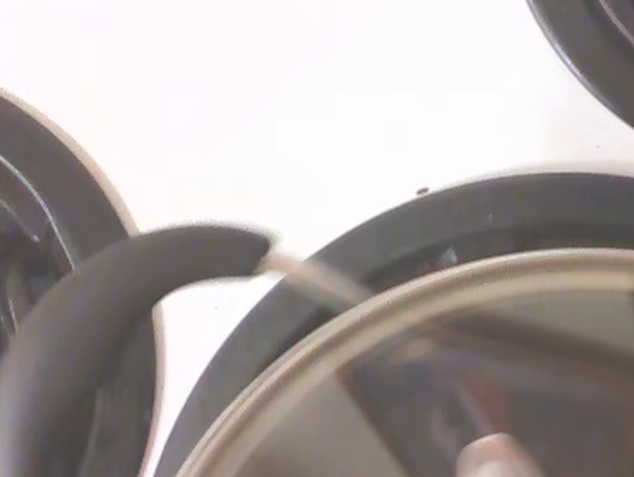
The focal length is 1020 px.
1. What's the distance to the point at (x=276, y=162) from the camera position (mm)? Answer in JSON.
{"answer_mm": 319}
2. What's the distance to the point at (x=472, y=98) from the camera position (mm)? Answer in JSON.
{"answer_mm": 314}
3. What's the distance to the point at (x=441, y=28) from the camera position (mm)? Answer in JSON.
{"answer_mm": 317}
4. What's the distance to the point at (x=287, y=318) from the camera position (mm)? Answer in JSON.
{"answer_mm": 306}
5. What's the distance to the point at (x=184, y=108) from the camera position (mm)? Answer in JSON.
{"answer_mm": 323}
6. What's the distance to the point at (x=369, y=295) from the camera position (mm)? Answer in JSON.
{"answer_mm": 302}
